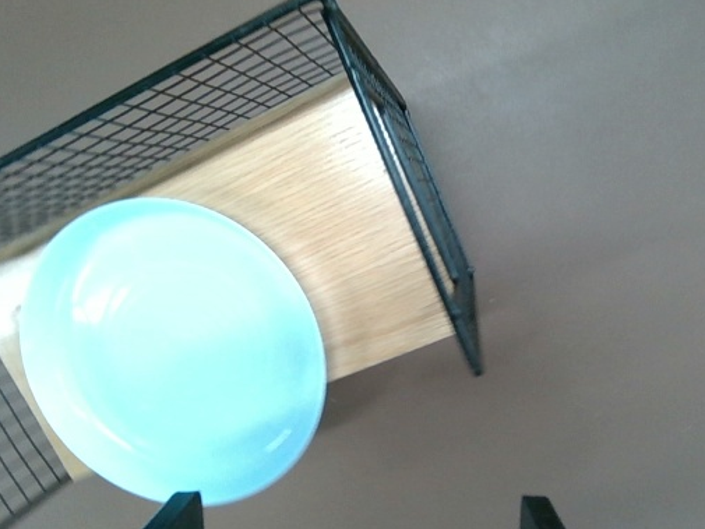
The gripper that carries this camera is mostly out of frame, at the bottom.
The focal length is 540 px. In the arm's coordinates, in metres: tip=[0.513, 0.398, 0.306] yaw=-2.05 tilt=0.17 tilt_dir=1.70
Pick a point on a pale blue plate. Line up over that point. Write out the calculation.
Pale blue plate: at (173, 352)
Spot straight below the gripper: (435, 308)
Error right in the image ≈ -0.147 m
Error up in the image ≈ 0.003 m
Image right, in the arm's axes = (cos(yaw), sin(yaw)) = (cos(-2.05), sin(-2.05)) = (-0.461, -0.887)
Image up, in the arm's axes = (-sin(yaw), cos(yaw)) = (0.887, -0.461)
Move = error right × image right + error up × image up = -0.147 × (-0.461, -0.887) + 0.003 × (0.887, -0.461) = (0.070, 0.129) m
New position = tip + move = (0.513, 0.398) + (0.070, 0.129) = (0.583, 0.527) m
Distance to move = √(0.070² + 0.129²) = 0.147 m
Lined up to begin with (within 0.02 m)? 0.147 ≥ 0.02, so no
